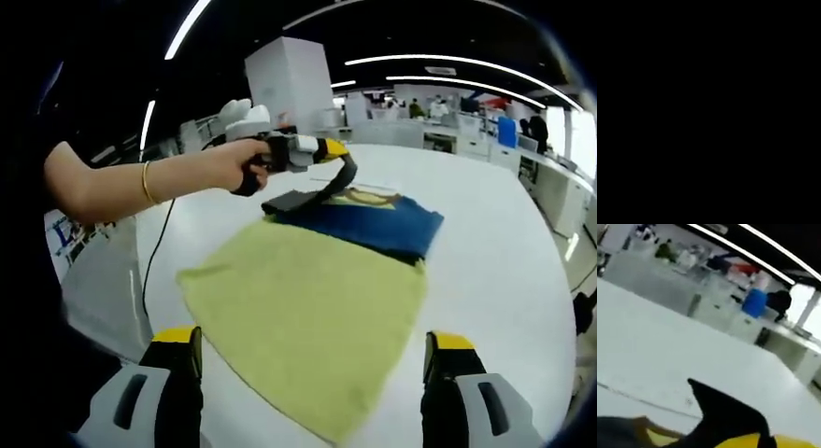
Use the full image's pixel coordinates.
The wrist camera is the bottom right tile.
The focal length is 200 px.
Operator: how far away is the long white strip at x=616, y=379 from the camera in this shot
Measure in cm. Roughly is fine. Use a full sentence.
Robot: The estimated depth of the long white strip at x=616, y=379 from the camera is 30 cm.
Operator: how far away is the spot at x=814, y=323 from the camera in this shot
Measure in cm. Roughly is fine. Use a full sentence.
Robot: The estimated depth of the spot at x=814, y=323 from the camera is 500 cm.
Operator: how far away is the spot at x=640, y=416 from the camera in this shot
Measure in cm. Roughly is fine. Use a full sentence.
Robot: The estimated depth of the spot at x=640, y=416 from the camera is 25 cm.
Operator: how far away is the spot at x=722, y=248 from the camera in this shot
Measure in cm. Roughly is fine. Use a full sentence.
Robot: The estimated depth of the spot at x=722, y=248 from the camera is 614 cm.
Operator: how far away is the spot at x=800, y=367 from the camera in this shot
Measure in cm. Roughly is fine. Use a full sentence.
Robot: The estimated depth of the spot at x=800, y=367 from the camera is 262 cm.
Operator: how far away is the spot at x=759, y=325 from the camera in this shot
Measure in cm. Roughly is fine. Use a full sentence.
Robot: The estimated depth of the spot at x=759, y=325 from the camera is 235 cm.
